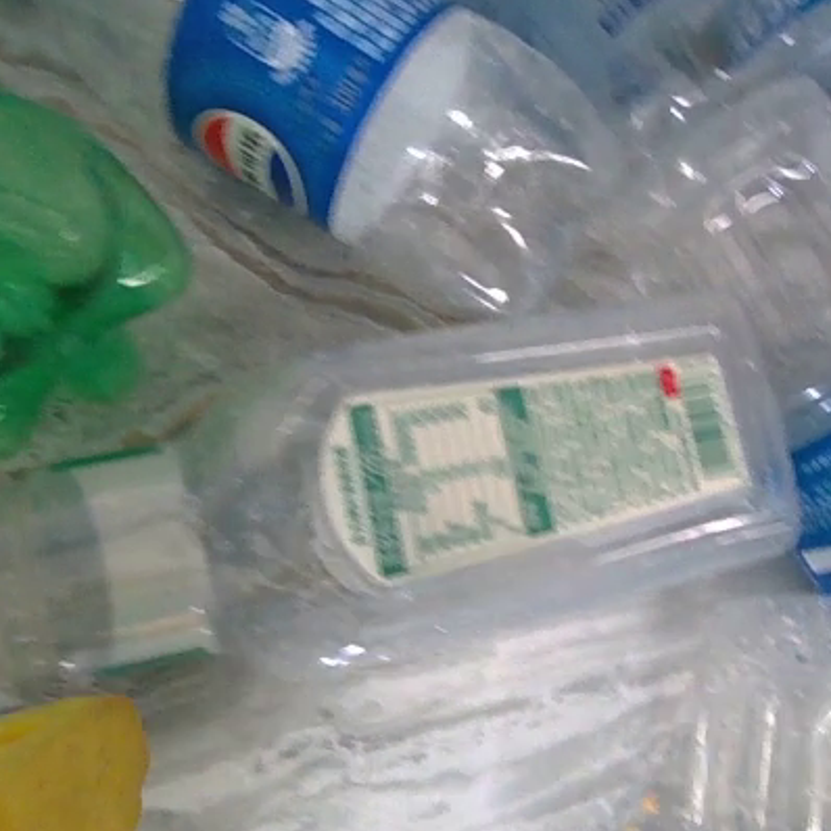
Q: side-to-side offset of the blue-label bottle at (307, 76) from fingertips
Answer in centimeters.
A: 4.6 to the left
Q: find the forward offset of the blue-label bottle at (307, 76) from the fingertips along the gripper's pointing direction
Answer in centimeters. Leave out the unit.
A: 9.9
